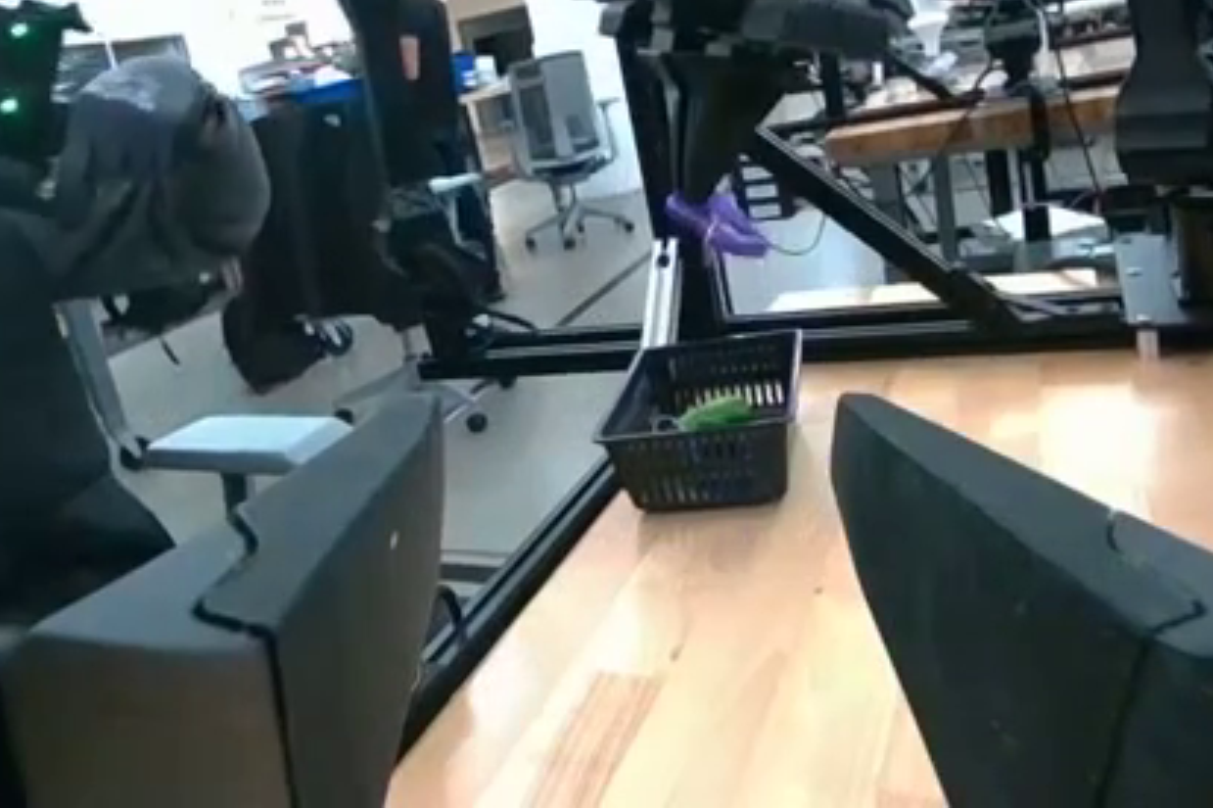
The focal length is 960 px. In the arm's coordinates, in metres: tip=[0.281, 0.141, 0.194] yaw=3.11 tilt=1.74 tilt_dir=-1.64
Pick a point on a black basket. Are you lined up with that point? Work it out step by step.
Black basket: pixel (706, 468)
Spot straight below the gripper: below the image
Gap right in the image ≈ 0.033 m
Gap up in the image ≈ 0.389 m
Image right, in the arm's axes = (cos(yaw), sin(yaw)) = (cos(3.11), sin(3.11)) = (-1.000, 0.032)
Image up, in the arm's axes = (-sin(yaw), cos(yaw)) = (-0.032, -1.000)
Move = gap right · image right + gap up · image up = 0.033 · (-1.000, 0.032) + 0.389 · (-0.032, -1.000) = (-0.045, -0.388) m
Target = tip + move = (0.281, 0.141) + (-0.045, -0.388) = (0.236, -0.247) m
Length of the move = √((-0.045)² + (-0.388)²) = 0.391 m
Lined up (within 0.02 m)? 0.391 ≥ 0.02, so no
